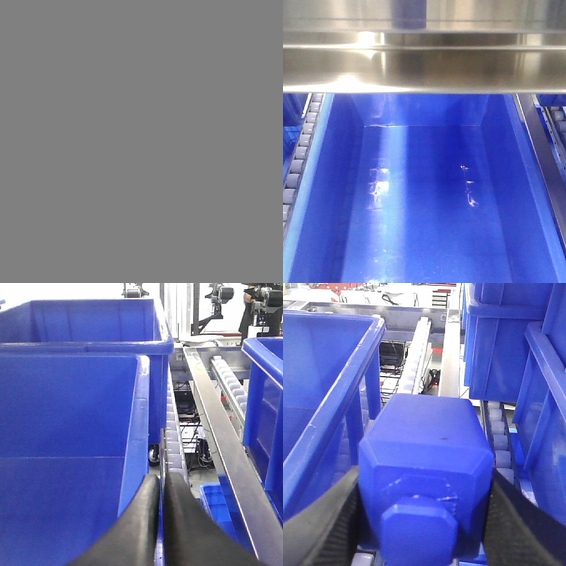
How far in the gripper's pointing direction does the large glossy deep-blue plastic bin at 139,405 lie beyond the fingertips (cm)? Digits only.
16.3
How far do I need to slide sideways to line up with the large glossy deep-blue plastic bin at 139,405 (cm)? Digits only. Count right as positive.
-2.0
